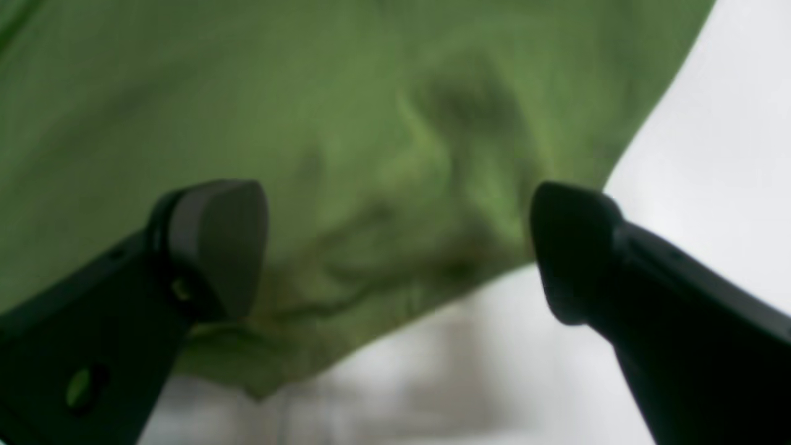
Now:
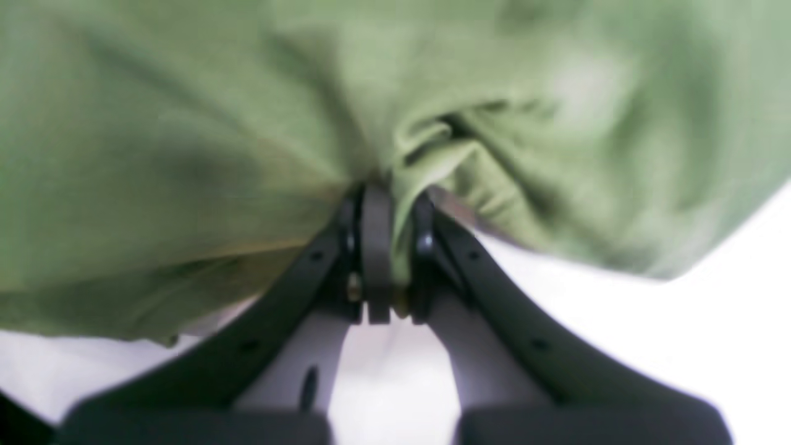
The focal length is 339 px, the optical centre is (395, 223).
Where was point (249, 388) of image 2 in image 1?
on the gripper
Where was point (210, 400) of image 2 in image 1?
on the gripper
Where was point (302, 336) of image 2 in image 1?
on the gripper
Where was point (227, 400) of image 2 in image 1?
on the gripper
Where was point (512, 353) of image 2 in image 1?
on the gripper
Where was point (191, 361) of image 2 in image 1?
on the gripper
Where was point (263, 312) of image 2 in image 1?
on the gripper
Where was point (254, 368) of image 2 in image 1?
on the gripper
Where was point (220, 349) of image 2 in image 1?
on the gripper
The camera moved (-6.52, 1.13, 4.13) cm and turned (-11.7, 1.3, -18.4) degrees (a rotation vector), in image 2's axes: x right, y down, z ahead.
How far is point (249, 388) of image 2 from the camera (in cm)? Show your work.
Match in image 1: it moves with the camera, so can't triangulate
Depth ≈ 4.9 cm
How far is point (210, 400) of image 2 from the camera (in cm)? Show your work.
Match in image 1: it moves with the camera, so can't triangulate
Depth ≈ 4.7 cm
